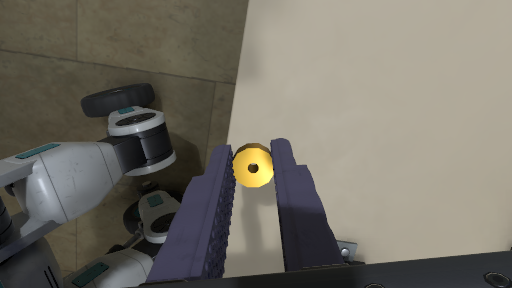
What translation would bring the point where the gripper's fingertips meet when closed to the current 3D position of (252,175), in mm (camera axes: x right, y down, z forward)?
(0, 9, -8)

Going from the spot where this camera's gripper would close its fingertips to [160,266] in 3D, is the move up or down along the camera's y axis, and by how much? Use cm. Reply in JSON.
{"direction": "down", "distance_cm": 2.7}

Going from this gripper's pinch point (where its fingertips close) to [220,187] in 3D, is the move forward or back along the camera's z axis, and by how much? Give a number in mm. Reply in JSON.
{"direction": "back", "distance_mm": 60}

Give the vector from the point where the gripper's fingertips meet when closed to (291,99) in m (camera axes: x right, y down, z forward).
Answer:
(0.034, -0.050, 0.096)

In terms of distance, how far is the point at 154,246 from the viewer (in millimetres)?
754

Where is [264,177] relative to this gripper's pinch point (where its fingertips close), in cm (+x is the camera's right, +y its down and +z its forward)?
(0.7, 1.0, -0.8)

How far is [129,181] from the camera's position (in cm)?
121.3

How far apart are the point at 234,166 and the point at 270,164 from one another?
2.1cm

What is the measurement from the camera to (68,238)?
129.3cm

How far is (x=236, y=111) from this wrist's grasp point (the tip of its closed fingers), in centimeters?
10.9

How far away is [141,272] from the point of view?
67.9cm

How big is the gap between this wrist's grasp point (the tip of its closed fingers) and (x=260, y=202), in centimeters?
13.9

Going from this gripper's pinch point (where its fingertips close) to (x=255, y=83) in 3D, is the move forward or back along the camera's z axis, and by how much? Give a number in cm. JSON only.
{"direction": "forward", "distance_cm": 9.2}

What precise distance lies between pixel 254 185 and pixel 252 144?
25 mm

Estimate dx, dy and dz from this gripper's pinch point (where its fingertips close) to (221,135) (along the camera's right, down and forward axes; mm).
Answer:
(-117, -39, 946)

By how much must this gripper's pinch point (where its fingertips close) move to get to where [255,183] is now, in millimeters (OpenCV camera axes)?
(1, 14, -6)

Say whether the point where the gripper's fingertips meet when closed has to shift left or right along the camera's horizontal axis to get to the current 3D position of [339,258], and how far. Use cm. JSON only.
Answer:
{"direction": "right", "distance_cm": 2.5}

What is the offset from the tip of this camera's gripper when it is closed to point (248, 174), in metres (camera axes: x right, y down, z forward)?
(-0.003, 0.009, -0.008)

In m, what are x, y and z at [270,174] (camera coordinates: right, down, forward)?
(0.009, 0.018, 0.200)

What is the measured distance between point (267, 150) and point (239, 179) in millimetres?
24
